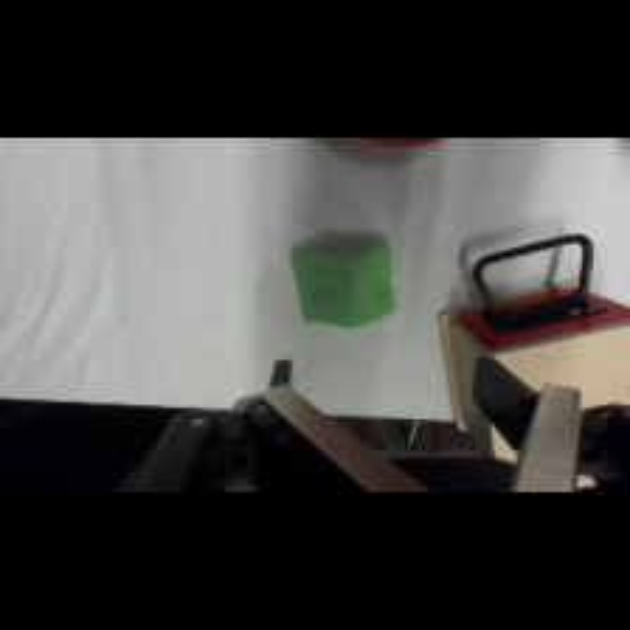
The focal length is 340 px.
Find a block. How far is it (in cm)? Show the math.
Position in the image: (341, 279)
Edge pixels: (297, 282), (390, 276)
Apparent size = √((390 - 297)² + (282 - 276)²) = 93 px
True size ≈ 9.3 cm
Distance from the camera = focal length · true size / apparent size = 340 · 9.3 / 93 = 34.0 cm
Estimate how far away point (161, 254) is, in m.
0.351
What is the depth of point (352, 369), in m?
0.396
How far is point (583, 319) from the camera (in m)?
0.288
